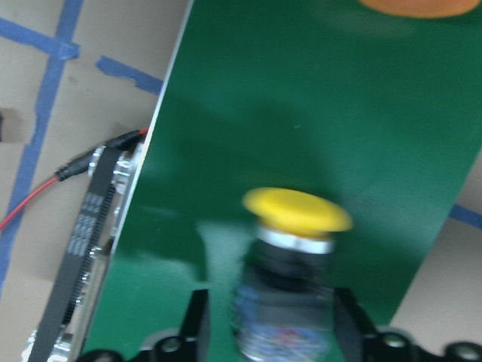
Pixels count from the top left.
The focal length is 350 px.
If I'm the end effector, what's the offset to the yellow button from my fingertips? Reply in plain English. 0.4in to the right, 1.7in up and 0.0in forward in the gripper frame.
